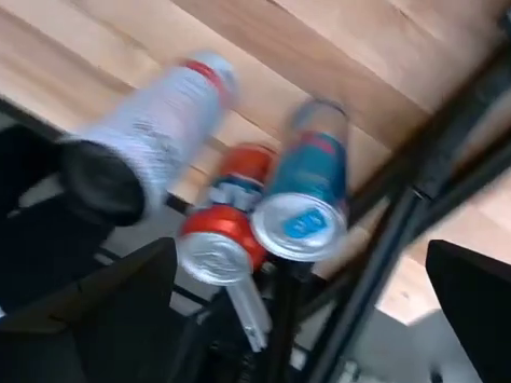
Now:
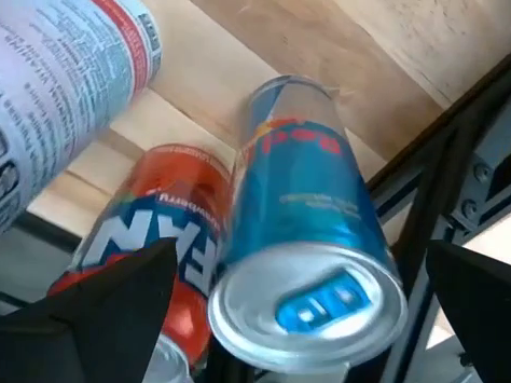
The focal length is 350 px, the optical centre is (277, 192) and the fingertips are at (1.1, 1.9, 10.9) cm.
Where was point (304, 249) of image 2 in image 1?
[298, 197]
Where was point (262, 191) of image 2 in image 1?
[282, 169]
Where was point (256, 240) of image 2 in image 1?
[276, 191]
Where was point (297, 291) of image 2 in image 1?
[294, 217]
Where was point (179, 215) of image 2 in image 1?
[248, 186]
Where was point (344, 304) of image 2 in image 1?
[315, 226]
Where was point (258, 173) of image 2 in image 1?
[286, 159]
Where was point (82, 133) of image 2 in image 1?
[197, 143]
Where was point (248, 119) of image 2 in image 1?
[287, 127]
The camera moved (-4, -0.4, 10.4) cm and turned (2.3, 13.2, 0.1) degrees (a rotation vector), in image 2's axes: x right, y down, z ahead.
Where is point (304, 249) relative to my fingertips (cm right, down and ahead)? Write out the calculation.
In image 1: (298, 197)
Lens distortion: small
Without the rotation = (298, 197) rotated by (-2.3, -13.2, -0.1) degrees = (217, 211)
Shift in x = 217 − 304 = -87 px
Pixels from centre = 217 − 277 = -60 px
Depth = (focal length × move right − pixels from centre × move ahead) ÷ shift = (350 × (-4) − (-60) × 10.4) ÷ (-87) = (-1400 − (-624)) ÷ (-87) = -776 ÷ (-87) = 8.9 cm
Right of the camera = (x − centre x) × depth ÷ focal length = (304 − 277) × 8.9 ÷ 350 = 0.7 cm
Down from the camera = (y − centre y) × depth ÷ focal length = (249 − 192) × 8.9 ÷ 350 = 1.4 cm
From the fingertips = (right, down, depth) − fingertips = (0.7, 1.4, 8.9) − (1.1, 1.9, 10.9) = (-0.4, -0.5, -2.0) cm
Between the fingers? maybe
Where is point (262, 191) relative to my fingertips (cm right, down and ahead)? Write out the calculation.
In image 1: (282, 169)
Lens distortion: small
Without the rotation = (282, 169) rotated by (-2.3, -13.2, -0.1) degrees = (200, 183)
Shift in x = 200 − 262 = -62 px
Pixels from centre = 200 − 277 = -77 px
Depth = (focal length × move right − pixels from centre × move ahead) ÷ shift = (350 × (-4) − (-77) × 10.4) ÷ (-62) = (-1400 − (-800.8)) ÷ (-62) = -599.2 ÷ (-62) = 9.7 cm
Right of the camera = (x − centre x) × depth ÷ focal length = (262 − 277) × 9.7 ÷ 350 = -0.4 cm
Down from the camera = (y − centre y) × depth ÷ focal length = (191 − 192) × 9.7 ÷ 350 = 0.0 cm
From the fingertips = (right, down, depth) − fingertips = (-0.4, 0.0, 9.7) − (1.1, 1.9, 10.9) = (-1.5, -1.9, -1.2) cm
Between the fingers? no
